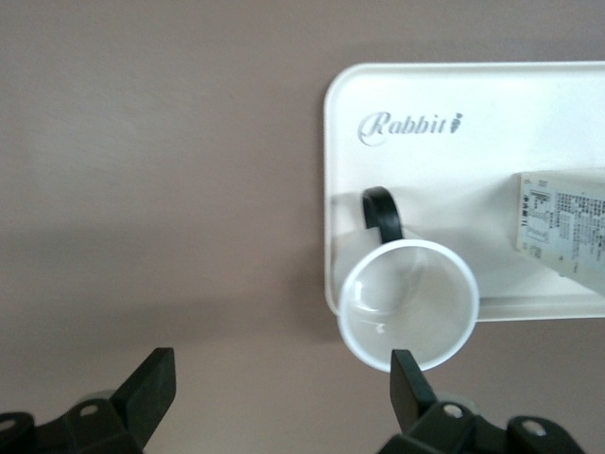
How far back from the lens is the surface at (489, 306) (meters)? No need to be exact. 0.34
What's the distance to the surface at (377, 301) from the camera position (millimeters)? 334
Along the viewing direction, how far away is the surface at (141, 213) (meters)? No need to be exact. 0.32
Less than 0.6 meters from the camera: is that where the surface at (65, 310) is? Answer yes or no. yes
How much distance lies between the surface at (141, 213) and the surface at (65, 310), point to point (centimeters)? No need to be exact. 12
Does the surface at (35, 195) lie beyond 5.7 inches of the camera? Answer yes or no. yes
